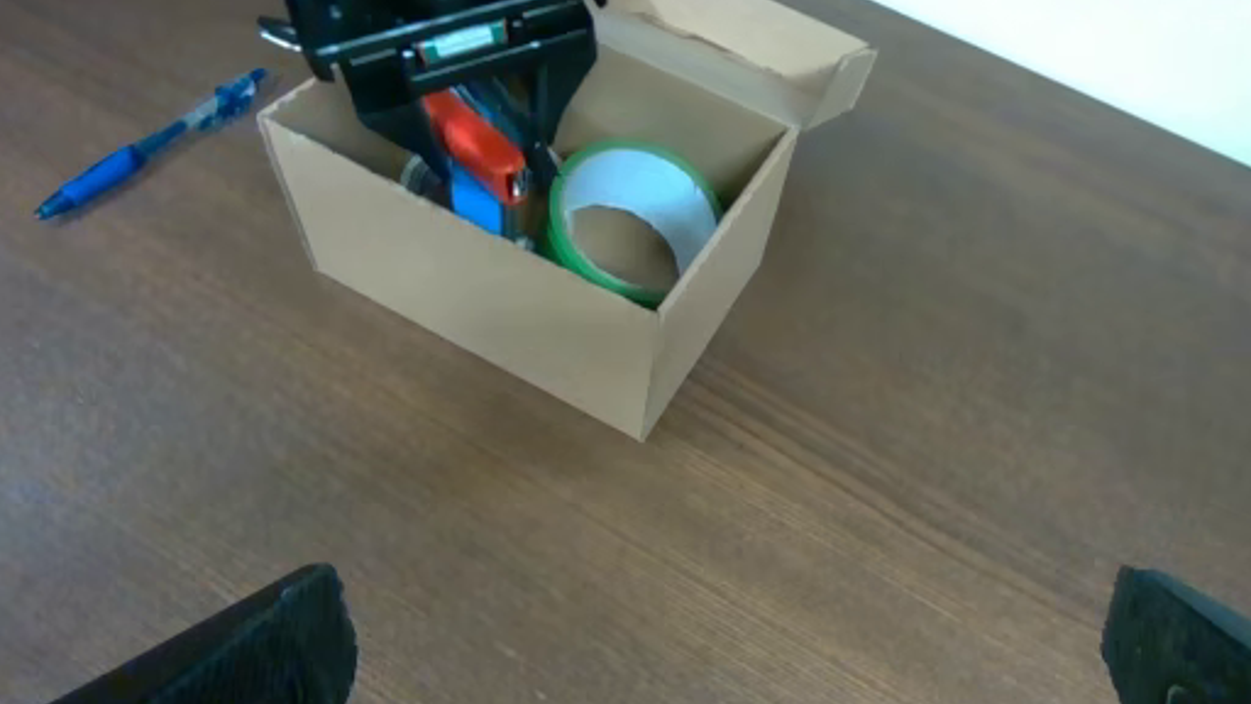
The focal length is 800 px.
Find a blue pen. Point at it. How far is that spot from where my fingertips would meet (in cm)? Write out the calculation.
Where the fingertips would meet: at (734, 606), depth ~ 9.5 cm
Blue pen: at (142, 147), depth ~ 42.2 cm
Forward = object depth - fingertip depth = 42.2 - 9.5 = 32.7 cm
Right of the fingertips ~ -31.9 cm
Down from the fingertips ~ -12.5 cm
Straight-line distance = sqrt(forward**2 + right**2 + down**2) = sqrt(32.7**2 + (-31.9)**2 + (-12.5)**2) = 47.4 cm
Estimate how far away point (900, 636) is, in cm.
34.3
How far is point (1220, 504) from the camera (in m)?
0.412
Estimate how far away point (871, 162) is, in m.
0.527
